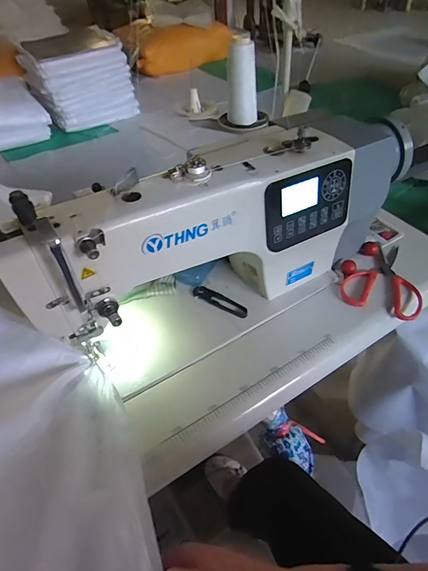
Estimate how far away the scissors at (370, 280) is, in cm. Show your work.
Edges: (361, 247), (419, 314)
True size parallel to the image plane ~ 15.7 cm
Size in the image = sqrt((419 - 361)**2 + (314 - 247)**2) = 89 px
Focal length ~ 380 px
Distance = focal length * true size / size in the image = 380 * 15.7 / 89 = 67.0 cm
